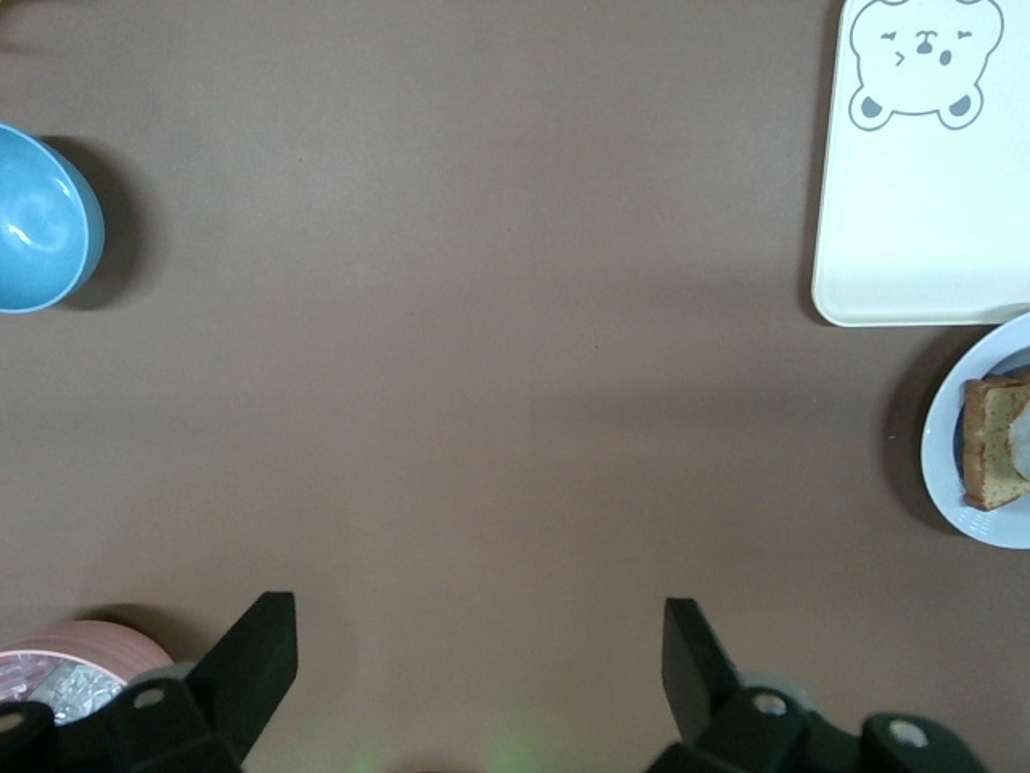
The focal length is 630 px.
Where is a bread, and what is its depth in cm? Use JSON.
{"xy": [995, 401], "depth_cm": 49.6}
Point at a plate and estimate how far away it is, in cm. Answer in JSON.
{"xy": [1003, 350], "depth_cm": 50.2}
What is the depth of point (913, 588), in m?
0.590
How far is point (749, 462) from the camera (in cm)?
55.5
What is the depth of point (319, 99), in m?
0.474
